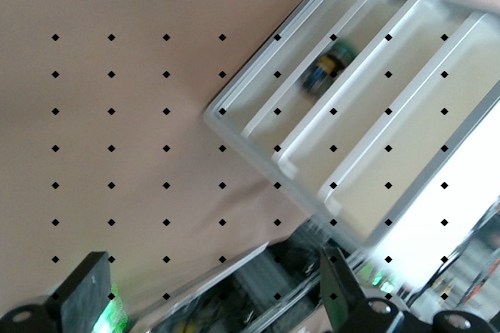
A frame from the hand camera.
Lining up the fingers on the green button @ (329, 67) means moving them 11.9 centimetres right and 10.4 centimetres up.
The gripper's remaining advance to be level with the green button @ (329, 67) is 28.6 centimetres.
